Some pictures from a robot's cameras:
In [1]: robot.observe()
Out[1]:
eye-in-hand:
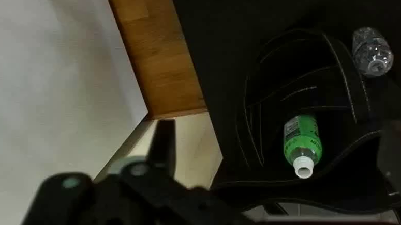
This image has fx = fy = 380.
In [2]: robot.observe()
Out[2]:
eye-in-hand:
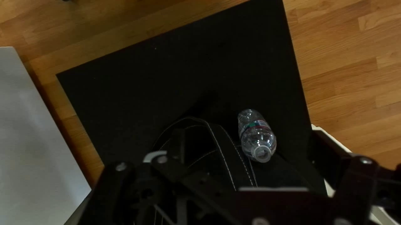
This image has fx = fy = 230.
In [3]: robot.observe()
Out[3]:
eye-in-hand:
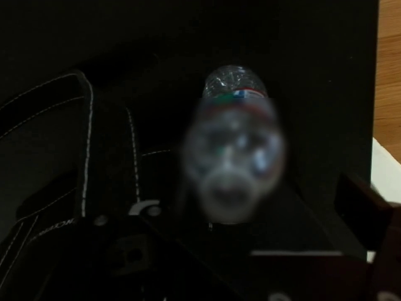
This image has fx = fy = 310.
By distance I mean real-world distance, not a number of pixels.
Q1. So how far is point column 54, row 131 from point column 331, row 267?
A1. 13.8 inches

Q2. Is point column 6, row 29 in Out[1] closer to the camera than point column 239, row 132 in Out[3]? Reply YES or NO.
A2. NO

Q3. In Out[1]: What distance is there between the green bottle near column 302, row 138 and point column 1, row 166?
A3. 26.2 inches

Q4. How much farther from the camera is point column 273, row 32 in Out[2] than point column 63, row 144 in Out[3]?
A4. 5.2 inches

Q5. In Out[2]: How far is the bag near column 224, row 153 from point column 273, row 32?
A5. 11.8 inches

